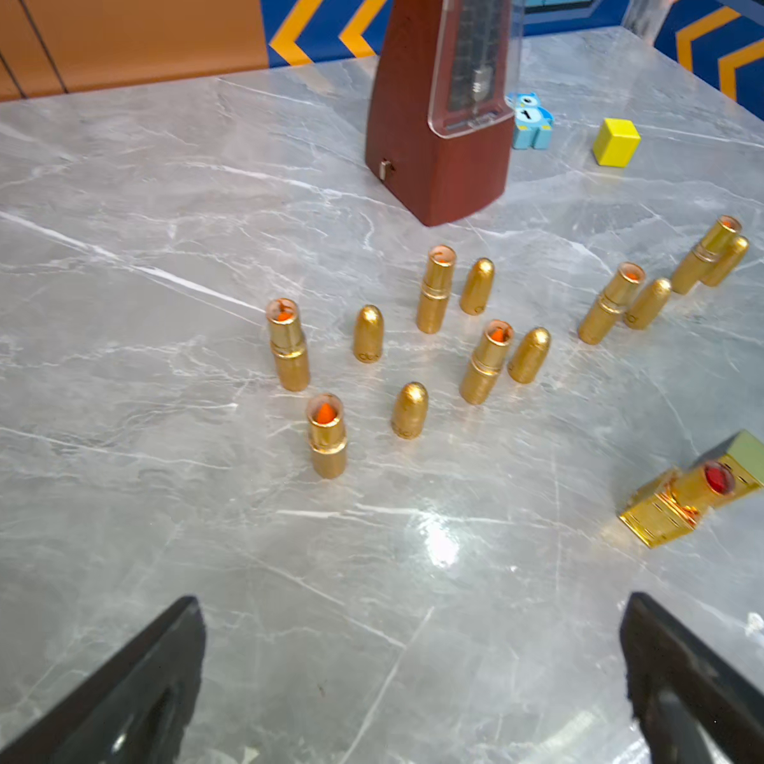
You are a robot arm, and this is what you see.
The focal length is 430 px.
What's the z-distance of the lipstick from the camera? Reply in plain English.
About 20.9 cm.

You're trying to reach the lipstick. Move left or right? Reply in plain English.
right

